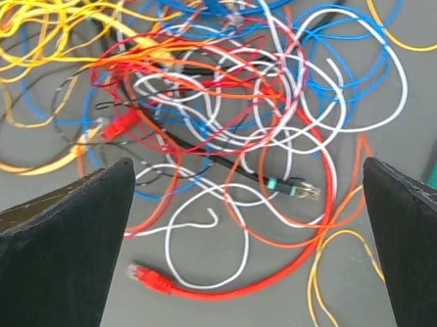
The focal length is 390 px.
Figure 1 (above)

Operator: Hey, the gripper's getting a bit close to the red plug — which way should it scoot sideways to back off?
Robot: right
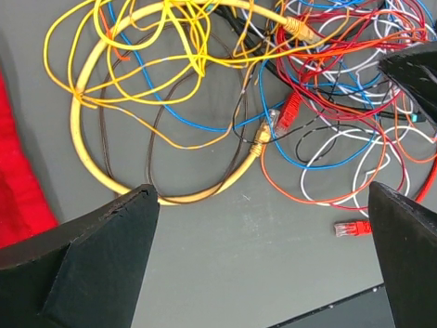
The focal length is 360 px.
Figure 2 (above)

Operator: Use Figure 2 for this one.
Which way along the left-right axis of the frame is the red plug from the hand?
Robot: right
